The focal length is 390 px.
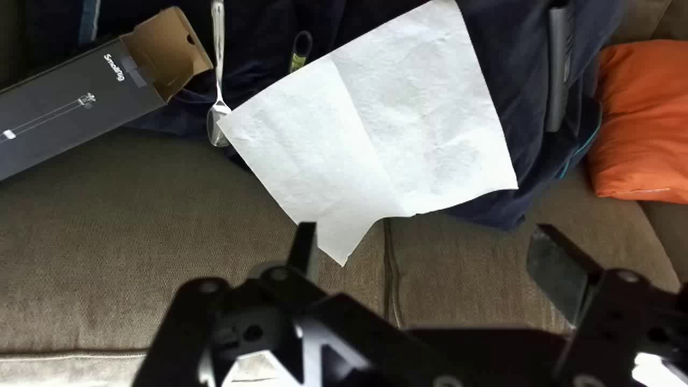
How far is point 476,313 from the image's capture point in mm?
641

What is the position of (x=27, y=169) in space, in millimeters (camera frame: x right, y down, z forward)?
(-442, -35, 548)

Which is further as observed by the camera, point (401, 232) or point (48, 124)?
point (401, 232)

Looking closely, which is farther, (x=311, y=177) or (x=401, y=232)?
(x=401, y=232)

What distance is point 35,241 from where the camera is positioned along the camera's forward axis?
1.672ft

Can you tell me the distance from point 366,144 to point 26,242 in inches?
18.27

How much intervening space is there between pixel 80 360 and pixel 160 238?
168mm

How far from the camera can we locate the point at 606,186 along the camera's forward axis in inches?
28.55

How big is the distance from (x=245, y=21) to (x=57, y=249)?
385 mm

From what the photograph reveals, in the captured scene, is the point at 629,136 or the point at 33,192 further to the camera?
the point at 629,136

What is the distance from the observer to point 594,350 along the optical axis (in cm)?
7.8

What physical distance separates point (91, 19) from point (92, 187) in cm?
22.2

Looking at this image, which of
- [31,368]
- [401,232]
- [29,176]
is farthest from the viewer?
[401,232]

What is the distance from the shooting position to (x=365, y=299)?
0.620m

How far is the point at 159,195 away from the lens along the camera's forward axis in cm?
56.6

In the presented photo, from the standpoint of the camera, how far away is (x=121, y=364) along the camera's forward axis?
48.4cm

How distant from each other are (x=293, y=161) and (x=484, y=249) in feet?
1.165

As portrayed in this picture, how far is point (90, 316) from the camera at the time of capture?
49.0 cm

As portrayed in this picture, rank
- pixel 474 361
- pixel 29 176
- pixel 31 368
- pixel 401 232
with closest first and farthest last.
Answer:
pixel 474 361
pixel 31 368
pixel 29 176
pixel 401 232

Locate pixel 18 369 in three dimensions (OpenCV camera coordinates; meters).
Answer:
(-0.385, 0.205, 0.463)

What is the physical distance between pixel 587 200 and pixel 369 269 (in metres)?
0.438

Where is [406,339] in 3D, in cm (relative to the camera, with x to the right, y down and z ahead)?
(1.2, 3.0, 8.1)

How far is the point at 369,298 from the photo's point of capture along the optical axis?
0.624m
